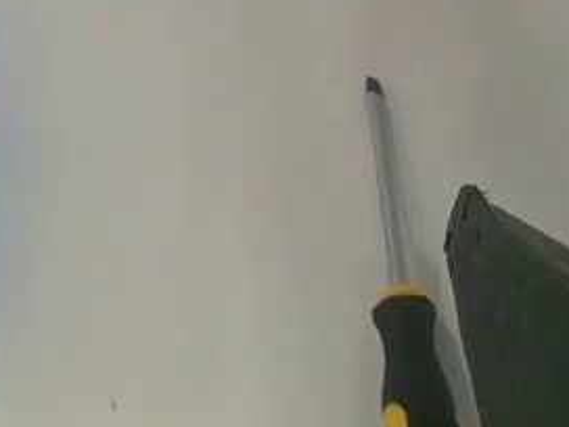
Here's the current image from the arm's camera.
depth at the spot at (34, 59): 471 mm
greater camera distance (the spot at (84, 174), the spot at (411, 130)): The spot at (84, 174)
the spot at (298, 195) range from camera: 345 mm
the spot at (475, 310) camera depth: 140 mm
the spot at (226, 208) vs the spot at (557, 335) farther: The spot at (226, 208)
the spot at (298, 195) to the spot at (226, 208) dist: 32 mm
